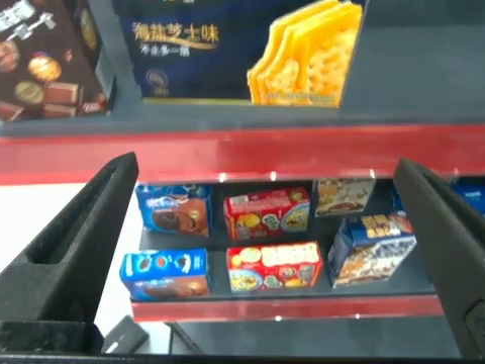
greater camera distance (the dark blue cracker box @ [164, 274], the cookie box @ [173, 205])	The cookie box.
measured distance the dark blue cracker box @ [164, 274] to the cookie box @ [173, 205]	0.128 m.
